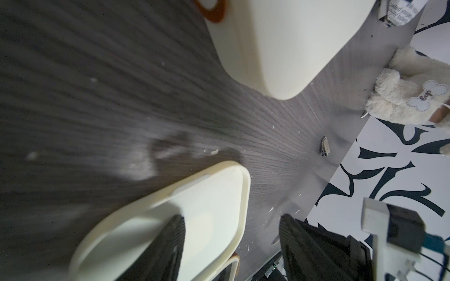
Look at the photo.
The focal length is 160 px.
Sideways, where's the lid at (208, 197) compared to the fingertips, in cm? From here, 1.3 cm to the left.
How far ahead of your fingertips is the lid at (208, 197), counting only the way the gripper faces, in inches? 0.6 in or so.
